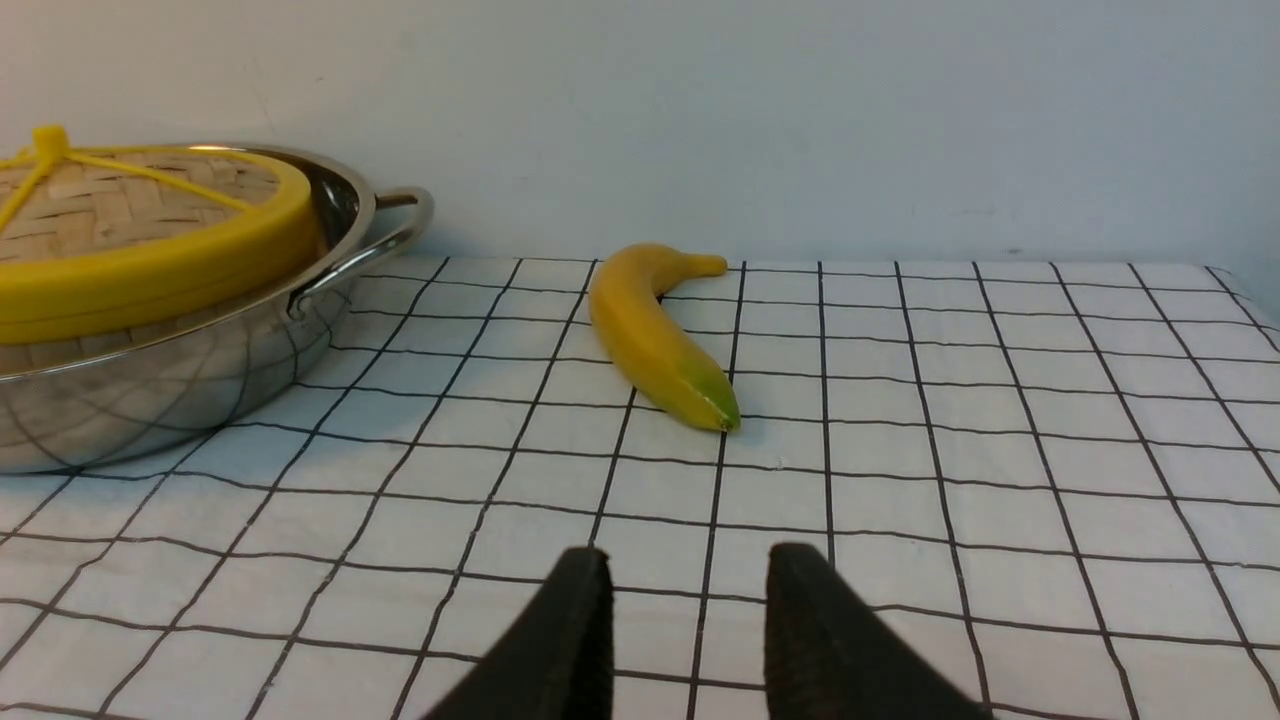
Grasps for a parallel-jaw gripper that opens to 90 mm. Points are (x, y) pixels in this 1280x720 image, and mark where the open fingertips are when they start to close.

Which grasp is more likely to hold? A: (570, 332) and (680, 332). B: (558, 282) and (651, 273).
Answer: A

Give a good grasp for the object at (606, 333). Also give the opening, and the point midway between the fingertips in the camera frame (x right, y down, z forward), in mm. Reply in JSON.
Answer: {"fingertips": [[566, 361], [730, 366]], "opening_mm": 86, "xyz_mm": [-6, -7, 474]}

